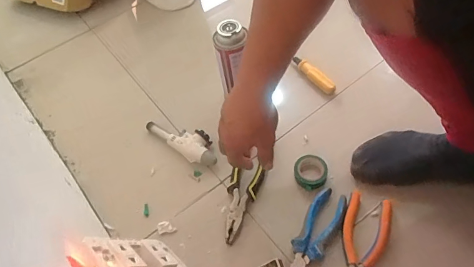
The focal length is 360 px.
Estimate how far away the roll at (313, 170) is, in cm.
62.0
